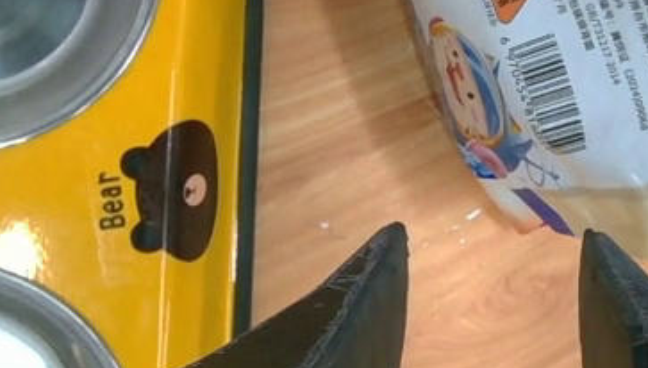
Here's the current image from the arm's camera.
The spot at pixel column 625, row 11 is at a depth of 21.7cm.
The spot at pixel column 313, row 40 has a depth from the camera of 34.5cm.
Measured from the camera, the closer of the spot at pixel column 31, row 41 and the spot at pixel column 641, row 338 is the spot at pixel column 641, row 338.
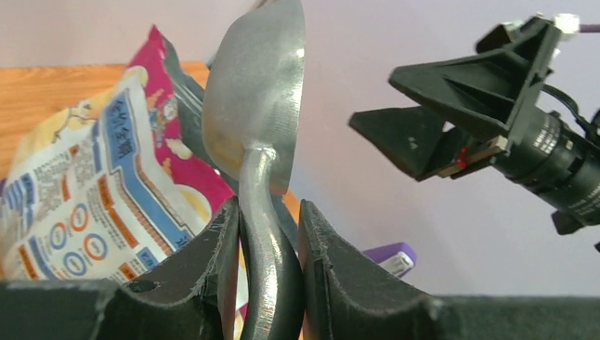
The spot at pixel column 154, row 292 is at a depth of 6.8cm.
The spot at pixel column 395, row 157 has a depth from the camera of 34.9cm.
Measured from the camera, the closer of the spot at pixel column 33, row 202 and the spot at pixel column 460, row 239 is the spot at pixel column 33, row 202.
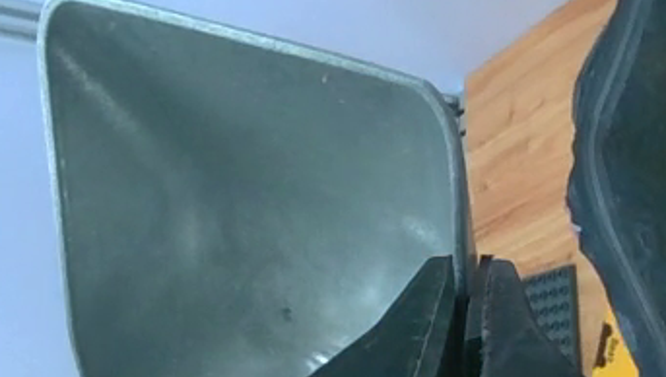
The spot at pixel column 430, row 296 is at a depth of 11.7cm.
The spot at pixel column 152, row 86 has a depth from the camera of 16.4cm.
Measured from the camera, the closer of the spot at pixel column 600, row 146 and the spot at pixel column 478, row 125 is the spot at pixel column 600, row 146.
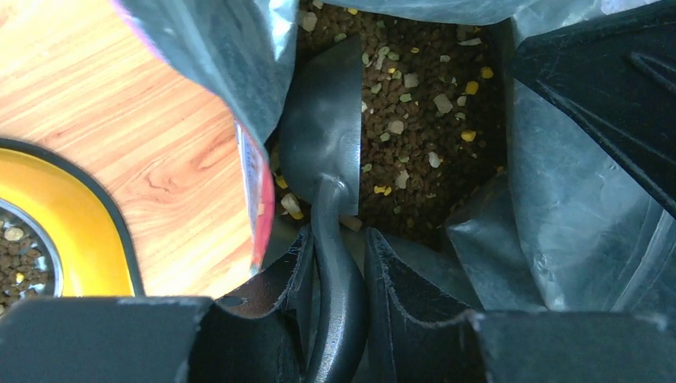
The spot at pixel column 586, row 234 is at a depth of 14.1cm.
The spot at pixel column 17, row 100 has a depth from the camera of 27.8cm.
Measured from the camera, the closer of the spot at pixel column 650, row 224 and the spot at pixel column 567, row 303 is the spot at pixel column 650, row 224.
